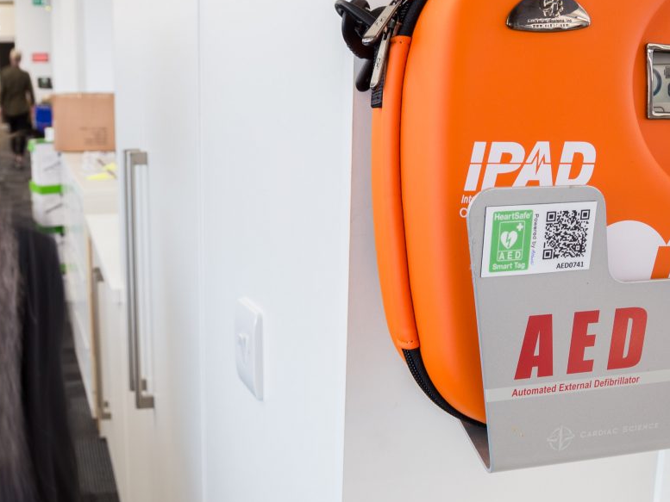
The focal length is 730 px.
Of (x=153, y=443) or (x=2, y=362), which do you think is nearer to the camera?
(x=2, y=362)

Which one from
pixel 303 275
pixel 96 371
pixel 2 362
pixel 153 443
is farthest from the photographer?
pixel 96 371

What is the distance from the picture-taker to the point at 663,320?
1.78ft

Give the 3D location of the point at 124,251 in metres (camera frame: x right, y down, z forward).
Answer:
(-0.45, 0.00, 1.52)

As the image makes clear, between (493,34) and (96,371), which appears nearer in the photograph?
(493,34)

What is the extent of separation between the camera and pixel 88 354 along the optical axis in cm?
318

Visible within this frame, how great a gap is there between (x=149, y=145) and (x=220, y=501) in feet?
2.24

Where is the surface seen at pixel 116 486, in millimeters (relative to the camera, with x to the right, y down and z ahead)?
(-802, 859, 2675)

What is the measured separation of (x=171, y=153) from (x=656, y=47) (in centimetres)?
84

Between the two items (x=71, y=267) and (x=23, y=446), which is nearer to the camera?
(x=23, y=446)

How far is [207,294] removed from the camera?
3.35 feet

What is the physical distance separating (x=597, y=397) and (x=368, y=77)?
0.90 ft

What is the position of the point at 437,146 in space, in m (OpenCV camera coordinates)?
(0.06, -0.06, 0.45)

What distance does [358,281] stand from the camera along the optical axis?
0.57 metres

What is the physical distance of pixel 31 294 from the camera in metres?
1.23

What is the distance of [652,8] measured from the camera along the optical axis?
1.61 ft

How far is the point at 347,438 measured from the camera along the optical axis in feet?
1.94

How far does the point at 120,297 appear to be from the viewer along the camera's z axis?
1.79 metres

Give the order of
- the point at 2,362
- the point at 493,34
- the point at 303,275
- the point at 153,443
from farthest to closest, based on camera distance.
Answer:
the point at 153,443, the point at 2,362, the point at 303,275, the point at 493,34

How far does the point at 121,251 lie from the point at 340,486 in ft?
4.67

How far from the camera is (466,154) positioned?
1.50 ft

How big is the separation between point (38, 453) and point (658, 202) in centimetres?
111

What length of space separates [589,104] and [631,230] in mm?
93
